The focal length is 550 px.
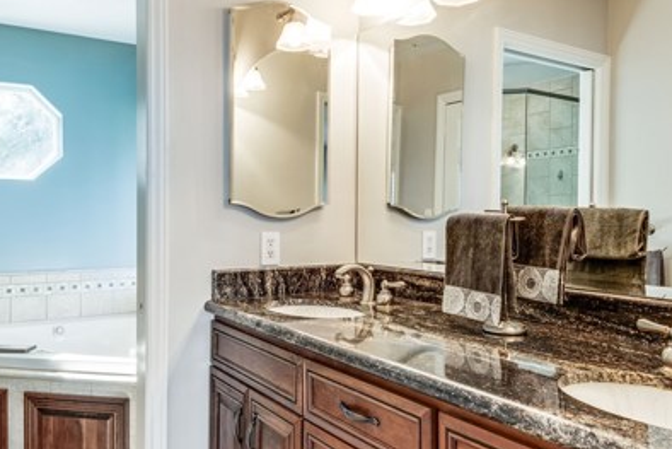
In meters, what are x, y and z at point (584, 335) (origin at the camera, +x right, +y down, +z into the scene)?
(0.61, 0.27, 1.40)

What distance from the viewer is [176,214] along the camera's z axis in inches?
71.9

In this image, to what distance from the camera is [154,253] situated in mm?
1776

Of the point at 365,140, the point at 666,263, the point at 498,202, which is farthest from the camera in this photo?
the point at 365,140

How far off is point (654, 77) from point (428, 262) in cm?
95

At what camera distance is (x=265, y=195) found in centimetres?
202

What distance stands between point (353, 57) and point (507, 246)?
116 cm

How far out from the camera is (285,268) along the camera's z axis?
2077mm

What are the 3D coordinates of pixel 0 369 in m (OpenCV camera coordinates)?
(-1.57, 0.68, 2.49)

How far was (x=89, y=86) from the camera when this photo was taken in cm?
362

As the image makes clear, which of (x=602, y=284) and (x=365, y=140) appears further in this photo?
(x=365, y=140)

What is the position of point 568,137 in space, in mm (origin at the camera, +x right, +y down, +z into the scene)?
(641, -243, 1569)

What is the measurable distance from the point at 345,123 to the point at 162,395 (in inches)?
48.4

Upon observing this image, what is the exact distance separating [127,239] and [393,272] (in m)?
2.35

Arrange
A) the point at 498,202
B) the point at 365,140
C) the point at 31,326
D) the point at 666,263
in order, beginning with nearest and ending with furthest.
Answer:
the point at 666,263 < the point at 498,202 < the point at 365,140 < the point at 31,326

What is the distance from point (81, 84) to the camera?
11.8ft

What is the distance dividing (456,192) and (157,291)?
1071 mm

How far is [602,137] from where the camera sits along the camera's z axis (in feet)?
4.89

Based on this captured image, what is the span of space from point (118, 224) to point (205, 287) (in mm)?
2126

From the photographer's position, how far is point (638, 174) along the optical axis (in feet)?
4.64

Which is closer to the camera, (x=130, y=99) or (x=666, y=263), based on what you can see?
(x=666, y=263)

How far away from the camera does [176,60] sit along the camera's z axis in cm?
181

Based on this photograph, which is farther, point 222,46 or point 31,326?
point 31,326
